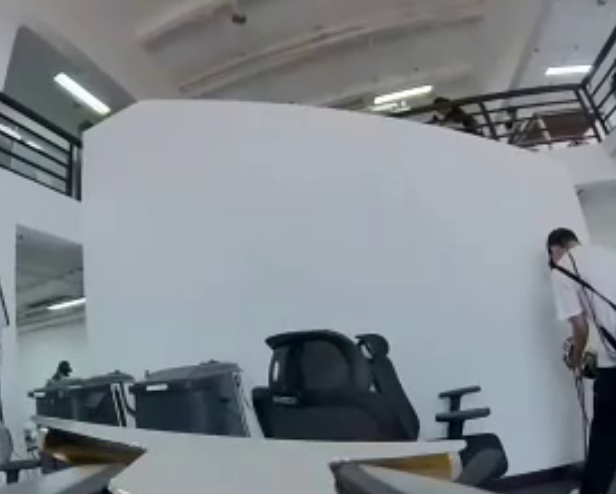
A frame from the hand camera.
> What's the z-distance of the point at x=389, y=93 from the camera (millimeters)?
7622 millimeters, roughly.
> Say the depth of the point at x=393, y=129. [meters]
2.673 meters or so.
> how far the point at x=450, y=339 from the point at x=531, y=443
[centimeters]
Best guess: 92.5 centimeters.
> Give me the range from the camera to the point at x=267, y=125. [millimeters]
That's 2857 millimeters.
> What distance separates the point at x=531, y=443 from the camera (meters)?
1.959 meters from the camera.
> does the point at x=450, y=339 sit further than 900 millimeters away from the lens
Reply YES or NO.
YES
